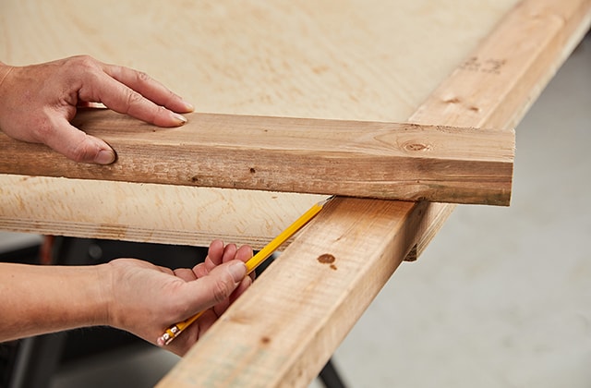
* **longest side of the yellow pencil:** 7 inches.
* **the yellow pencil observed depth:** 39 inches.
